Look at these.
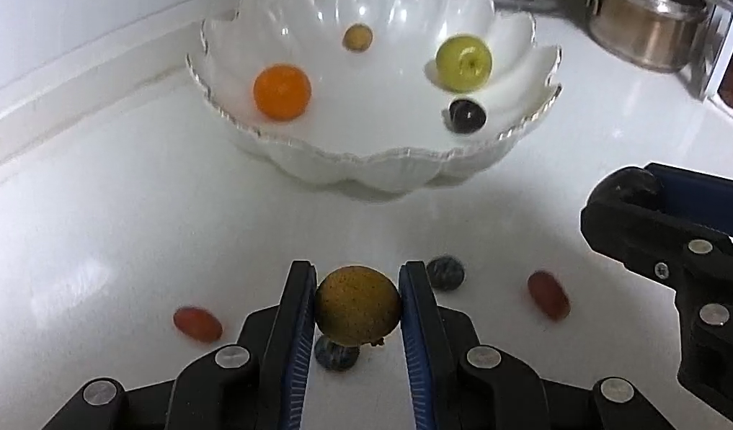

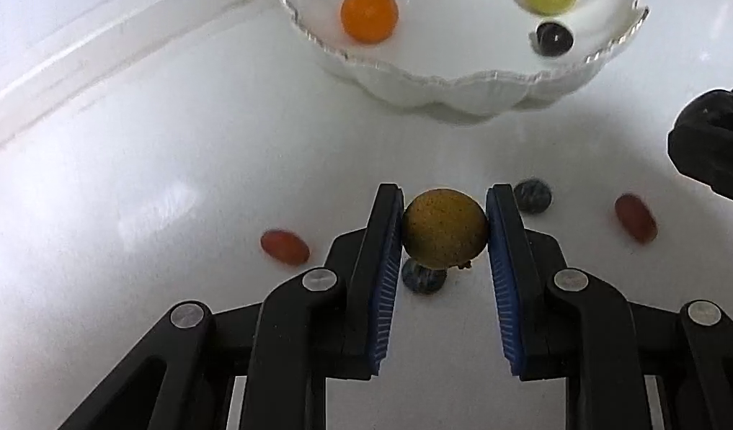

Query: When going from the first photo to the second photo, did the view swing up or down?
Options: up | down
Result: down
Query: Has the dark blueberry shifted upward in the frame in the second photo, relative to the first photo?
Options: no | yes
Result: yes
